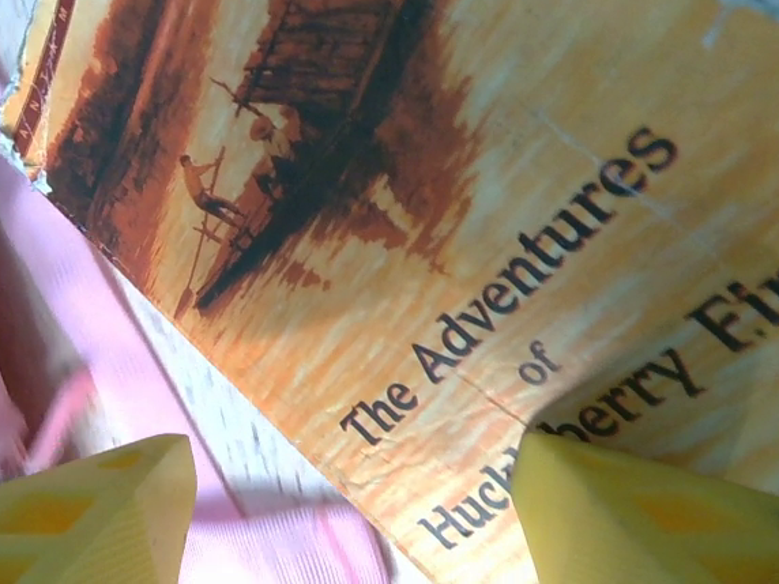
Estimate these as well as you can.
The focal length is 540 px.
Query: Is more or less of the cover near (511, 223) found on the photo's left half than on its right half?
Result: less
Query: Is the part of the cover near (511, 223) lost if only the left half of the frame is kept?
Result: yes
